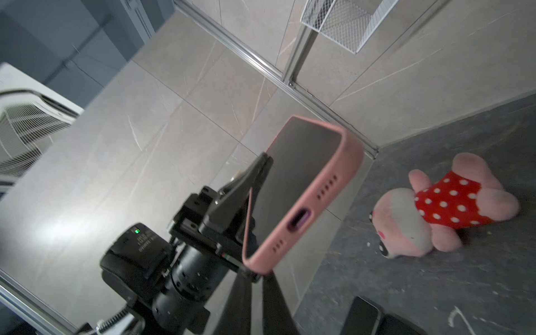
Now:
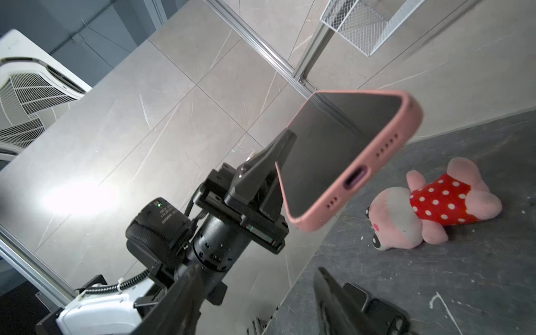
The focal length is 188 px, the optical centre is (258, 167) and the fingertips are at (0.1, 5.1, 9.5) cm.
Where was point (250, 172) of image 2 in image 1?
[225, 199]
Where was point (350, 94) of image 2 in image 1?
[311, 124]
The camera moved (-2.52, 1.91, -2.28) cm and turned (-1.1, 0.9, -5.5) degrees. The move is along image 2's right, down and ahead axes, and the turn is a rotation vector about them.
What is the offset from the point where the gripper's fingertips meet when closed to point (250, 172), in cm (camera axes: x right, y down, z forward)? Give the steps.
In image 1: (225, 199)
Lens distortion: small
With the camera's turn undone = (225, 199) rotated by (1.1, -0.9, 5.5) degrees = (219, 192)
Parallax in x = 219 - 250 = -31 px
Pixels from centre = 219 - 258 = -39 px
Depth = (focal length · move right - pixels from centre · move ahead) / parallax = (188 · (-2.52) - (-39) · (-2.28)) / (-31) = (-473.76 - 88.92) / (-31) = -562.68 / (-31) = 18.2 cm
Right of the camera = (x - centre x) · depth / focal length = (250 - 258) · 18.2 / 188 = -0.8 cm
Down from the camera = (y - centre y) · depth / focal length = (172 - 167) · 18.2 / 188 = 0.5 cm
Offset = (right, down, depth) - fingertips = (-0.8, 0.5, 18.2) - (0.1, 5.1, 9.5) = (-0.9, -4.6, 8.7) cm
Between the fingers? no
